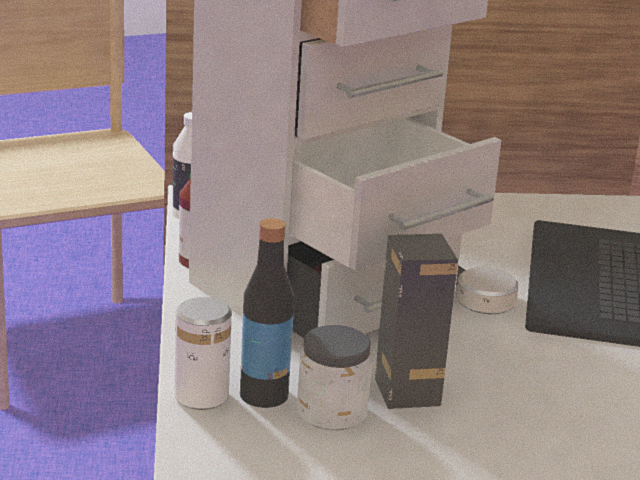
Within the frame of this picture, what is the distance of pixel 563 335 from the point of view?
1.82 meters

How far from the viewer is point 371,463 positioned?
1527mm

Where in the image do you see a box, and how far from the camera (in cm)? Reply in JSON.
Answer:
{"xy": [415, 320], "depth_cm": 158.3}

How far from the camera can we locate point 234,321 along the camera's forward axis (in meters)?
1.81

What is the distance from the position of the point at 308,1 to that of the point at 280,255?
0.30m

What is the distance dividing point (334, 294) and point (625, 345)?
0.41 meters

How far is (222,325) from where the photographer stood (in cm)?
156.3

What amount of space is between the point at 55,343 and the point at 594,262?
1.58 metres

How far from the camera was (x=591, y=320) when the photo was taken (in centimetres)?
184.4

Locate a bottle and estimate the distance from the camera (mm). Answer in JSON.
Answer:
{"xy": [267, 323], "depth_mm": 1568}

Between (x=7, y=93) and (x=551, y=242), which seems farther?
(x=7, y=93)

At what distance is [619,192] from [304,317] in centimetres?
91.2

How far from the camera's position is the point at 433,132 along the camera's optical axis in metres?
1.81

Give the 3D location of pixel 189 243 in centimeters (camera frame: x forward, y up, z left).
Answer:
(192.2, -0.5, 18.7)

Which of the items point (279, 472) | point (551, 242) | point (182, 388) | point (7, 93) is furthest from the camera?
point (7, 93)

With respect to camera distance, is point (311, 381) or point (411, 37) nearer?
point (311, 381)

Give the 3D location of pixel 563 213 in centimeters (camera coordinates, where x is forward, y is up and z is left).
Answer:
(219.8, 4.3, -39.8)

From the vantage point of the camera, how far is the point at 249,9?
5.388ft

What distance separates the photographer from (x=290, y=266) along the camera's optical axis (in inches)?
68.42
